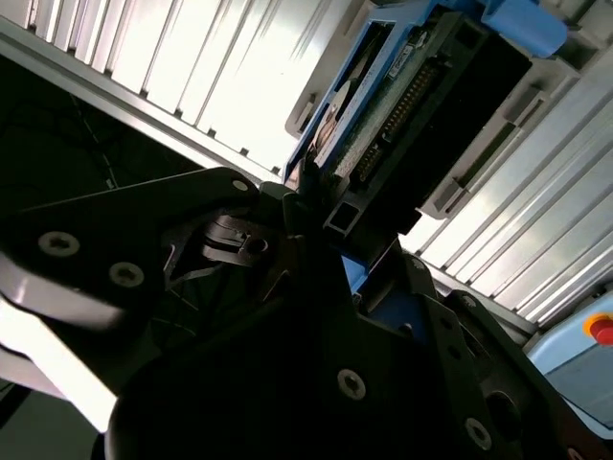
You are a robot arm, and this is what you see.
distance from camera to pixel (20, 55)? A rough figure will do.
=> 0.38 m
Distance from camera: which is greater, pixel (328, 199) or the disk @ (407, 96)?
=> pixel (328, 199)
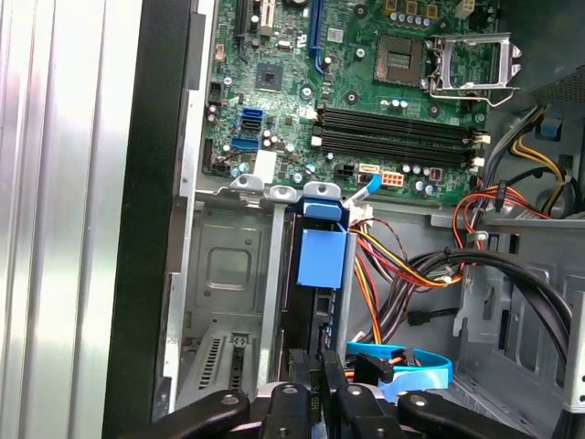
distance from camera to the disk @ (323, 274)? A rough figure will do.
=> 0.17 m
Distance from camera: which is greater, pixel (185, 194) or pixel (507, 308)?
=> pixel (507, 308)
